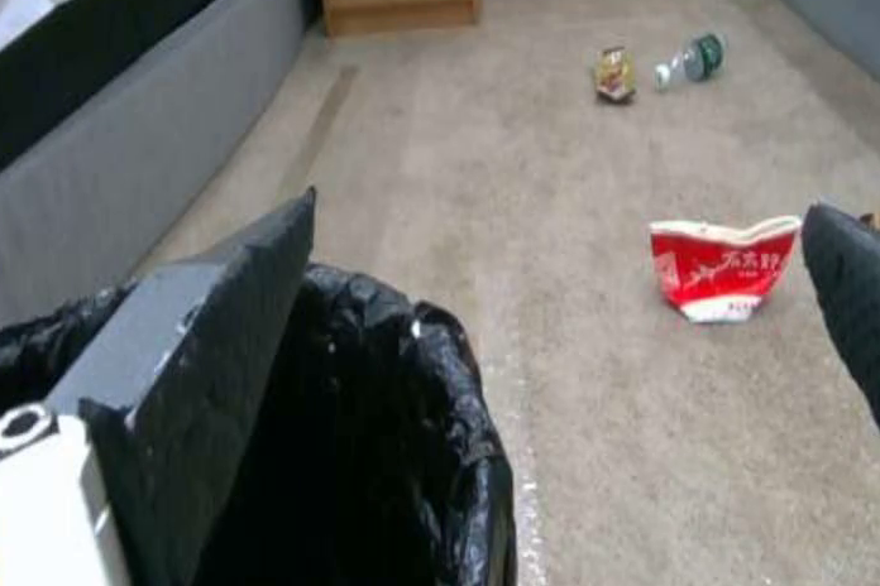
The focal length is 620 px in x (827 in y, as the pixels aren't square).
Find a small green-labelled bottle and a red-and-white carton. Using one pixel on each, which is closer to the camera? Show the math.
Small green-labelled bottle: pixel (690, 61), depth ≈ 122.1 cm
Red-and-white carton: pixel (722, 267), depth ≈ 70.4 cm
Compare the depths: 70.4 < 122.1
Answer: red-and-white carton
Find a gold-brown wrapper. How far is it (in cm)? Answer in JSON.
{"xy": [613, 75], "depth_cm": 125.5}
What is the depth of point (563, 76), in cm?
131.4
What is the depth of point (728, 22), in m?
1.52
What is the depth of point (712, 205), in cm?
89.4
